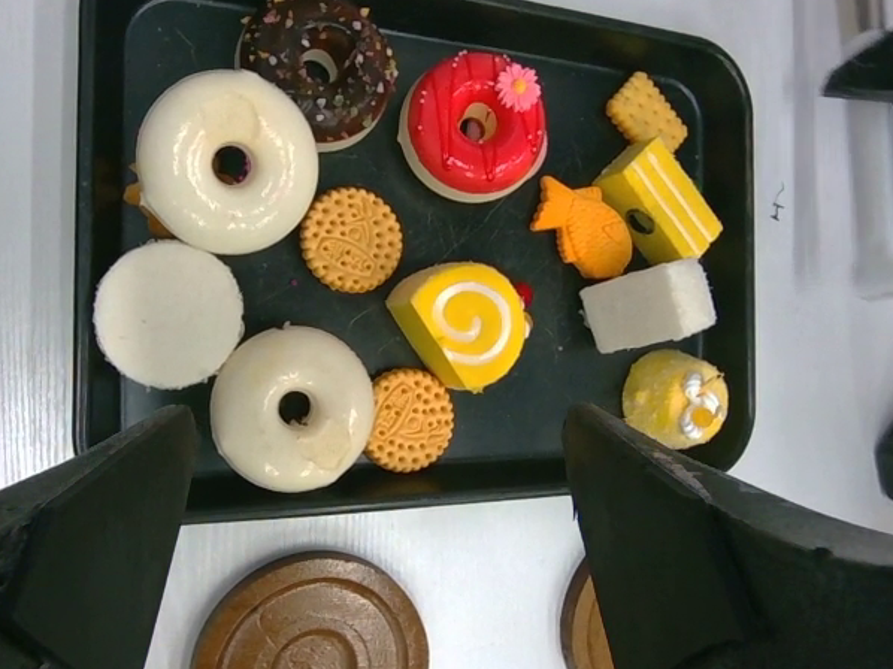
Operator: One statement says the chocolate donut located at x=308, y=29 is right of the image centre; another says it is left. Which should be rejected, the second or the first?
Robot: the first
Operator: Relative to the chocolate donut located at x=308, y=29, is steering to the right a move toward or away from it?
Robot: away from
